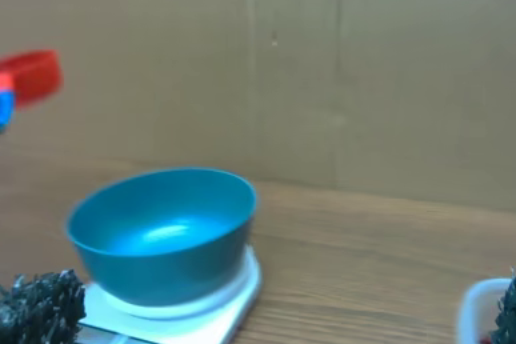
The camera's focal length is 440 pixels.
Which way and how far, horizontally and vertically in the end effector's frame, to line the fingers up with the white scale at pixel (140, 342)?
12.5 cm left and 22.1 cm down
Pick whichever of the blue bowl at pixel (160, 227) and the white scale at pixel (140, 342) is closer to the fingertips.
The white scale
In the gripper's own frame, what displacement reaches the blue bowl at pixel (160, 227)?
14.6 cm left, 20.8 cm down and 30.9 cm forward
